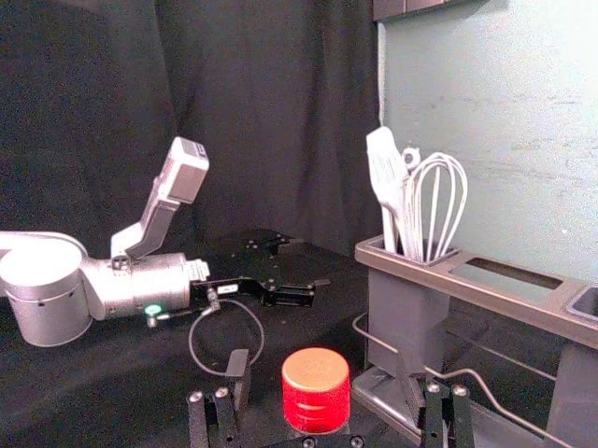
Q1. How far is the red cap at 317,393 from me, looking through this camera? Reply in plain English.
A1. 5.8 inches from the camera.

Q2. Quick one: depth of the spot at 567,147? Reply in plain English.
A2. Somewhere near 26.1 inches.

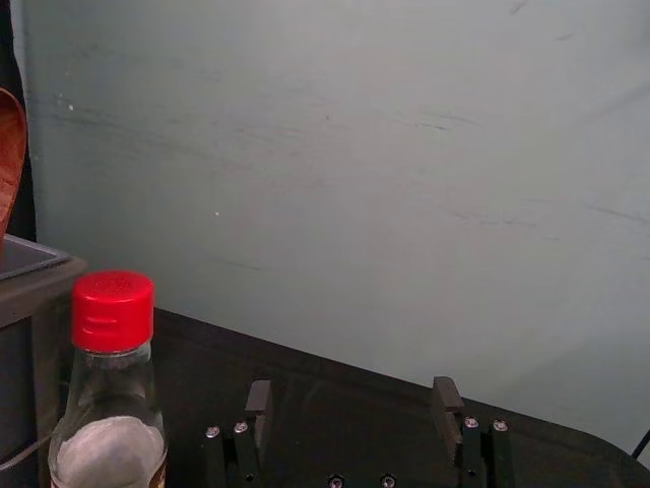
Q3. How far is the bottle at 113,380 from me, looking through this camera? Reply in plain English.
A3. 6.4 inches from the camera.

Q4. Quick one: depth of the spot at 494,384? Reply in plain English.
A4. Somewhere near 28.8 inches.

